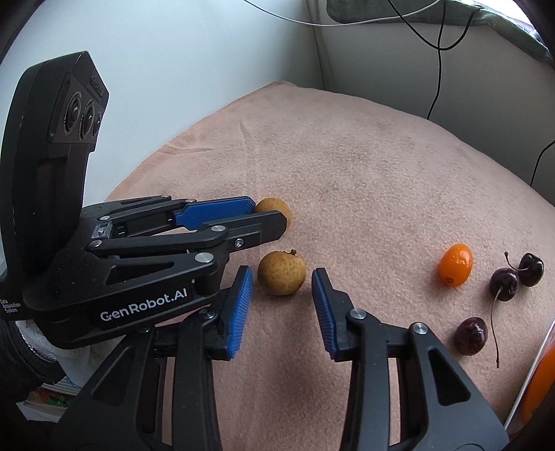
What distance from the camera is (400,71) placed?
0.884ft

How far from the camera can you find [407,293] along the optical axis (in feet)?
0.363

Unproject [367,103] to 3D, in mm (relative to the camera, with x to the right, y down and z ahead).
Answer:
(121, -160, 245)

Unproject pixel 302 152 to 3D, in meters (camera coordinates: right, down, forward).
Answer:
(0.023, -0.067, 0.208)

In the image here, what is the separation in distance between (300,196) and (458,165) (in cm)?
16.7

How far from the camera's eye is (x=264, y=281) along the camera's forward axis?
0.120 metres

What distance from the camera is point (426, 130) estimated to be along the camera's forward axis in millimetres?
190

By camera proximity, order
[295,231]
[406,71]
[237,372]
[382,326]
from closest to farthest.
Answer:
1. [382,326]
2. [237,372]
3. [295,231]
4. [406,71]

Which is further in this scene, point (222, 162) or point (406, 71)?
point (406, 71)

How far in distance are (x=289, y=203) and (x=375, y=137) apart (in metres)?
0.121

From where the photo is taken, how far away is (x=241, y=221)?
4.48 inches

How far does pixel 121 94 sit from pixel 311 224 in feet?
0.964

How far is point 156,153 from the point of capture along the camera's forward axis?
0.894 feet

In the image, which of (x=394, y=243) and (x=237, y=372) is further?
(x=394, y=243)

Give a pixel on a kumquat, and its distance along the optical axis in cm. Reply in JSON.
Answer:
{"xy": [455, 265], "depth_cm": 9.5}

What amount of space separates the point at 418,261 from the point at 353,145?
130 mm

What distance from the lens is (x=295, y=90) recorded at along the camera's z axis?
12.27 inches

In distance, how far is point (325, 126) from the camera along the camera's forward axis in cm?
22.7
